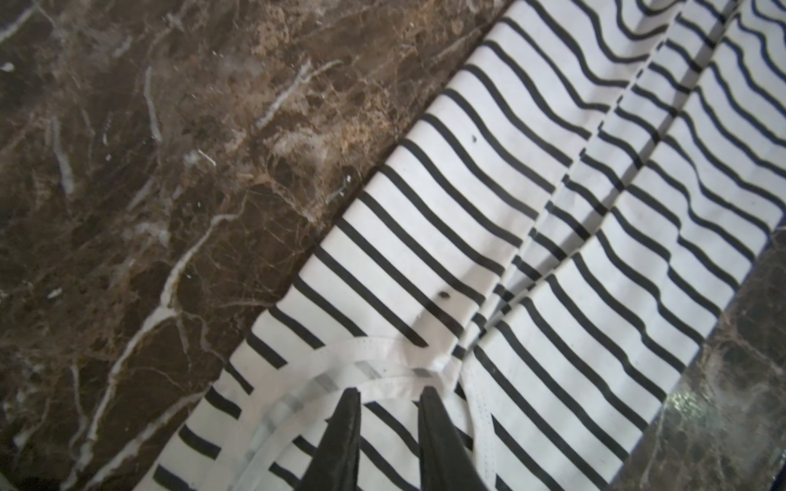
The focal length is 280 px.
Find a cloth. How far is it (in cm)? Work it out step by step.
Pixel: (528, 271)
Edge pixels: (369, 181), (666, 395)
Size in pixels = √((666 − 369)² + (395 − 181)²) = 366 px
Actual size ≈ 19.8 cm
Depth = focal length × actual size ÷ size in pixels = 280 × 19.8 ÷ 366 = 15.1 cm
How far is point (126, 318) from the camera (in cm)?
14.7
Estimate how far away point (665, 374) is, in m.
0.152
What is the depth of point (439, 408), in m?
0.082
